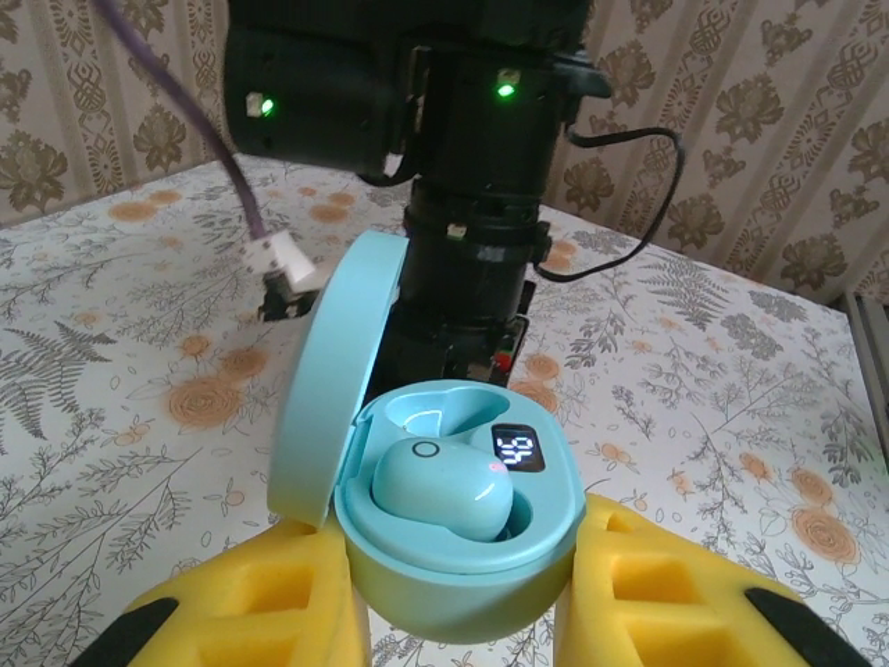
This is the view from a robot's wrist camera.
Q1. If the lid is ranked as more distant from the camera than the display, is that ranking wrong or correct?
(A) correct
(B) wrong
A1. (B)

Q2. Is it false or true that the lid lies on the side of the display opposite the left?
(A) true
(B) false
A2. (B)

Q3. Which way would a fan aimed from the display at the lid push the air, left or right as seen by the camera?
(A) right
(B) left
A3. (B)

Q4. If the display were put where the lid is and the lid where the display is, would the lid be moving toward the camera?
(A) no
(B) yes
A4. (A)

